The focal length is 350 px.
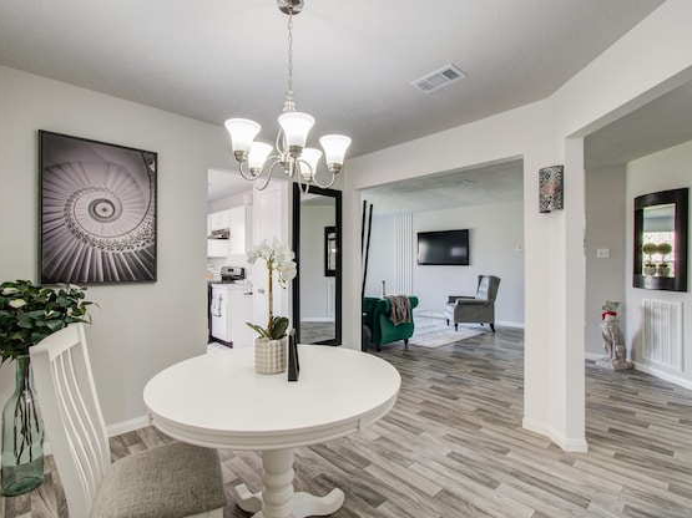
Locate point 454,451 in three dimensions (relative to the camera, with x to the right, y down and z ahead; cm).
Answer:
(72, 129, 239)

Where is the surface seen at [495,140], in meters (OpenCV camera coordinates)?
(1.23, -0.98, 2.95)

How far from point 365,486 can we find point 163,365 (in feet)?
5.89

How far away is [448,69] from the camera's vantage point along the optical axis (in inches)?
88.2

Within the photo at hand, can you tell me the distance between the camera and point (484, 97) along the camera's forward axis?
2633 millimetres

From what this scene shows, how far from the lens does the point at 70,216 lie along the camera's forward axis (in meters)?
2.31

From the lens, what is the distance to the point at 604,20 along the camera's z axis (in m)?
1.81

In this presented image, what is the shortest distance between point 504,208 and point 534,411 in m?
5.27

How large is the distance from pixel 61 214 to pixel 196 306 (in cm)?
115

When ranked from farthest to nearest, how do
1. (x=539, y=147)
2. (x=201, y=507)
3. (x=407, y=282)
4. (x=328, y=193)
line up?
(x=407, y=282) > (x=328, y=193) > (x=539, y=147) > (x=201, y=507)

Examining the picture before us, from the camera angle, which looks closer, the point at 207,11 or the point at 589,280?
the point at 207,11

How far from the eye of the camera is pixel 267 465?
1501mm

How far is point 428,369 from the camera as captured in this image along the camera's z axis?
424cm

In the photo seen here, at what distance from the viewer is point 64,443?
1011 mm

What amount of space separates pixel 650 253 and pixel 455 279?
13.0 feet

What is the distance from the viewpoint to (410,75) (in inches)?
90.6

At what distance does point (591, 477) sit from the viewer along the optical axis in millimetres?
2126

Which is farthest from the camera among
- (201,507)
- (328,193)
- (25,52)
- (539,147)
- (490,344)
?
(490,344)

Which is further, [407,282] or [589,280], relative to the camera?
[407,282]

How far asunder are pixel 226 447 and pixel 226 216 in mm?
5147

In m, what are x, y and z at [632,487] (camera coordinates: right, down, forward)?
(1.61, 1.29, 2.04)

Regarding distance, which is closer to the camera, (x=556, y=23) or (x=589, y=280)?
(x=556, y=23)

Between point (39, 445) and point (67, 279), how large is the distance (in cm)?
101
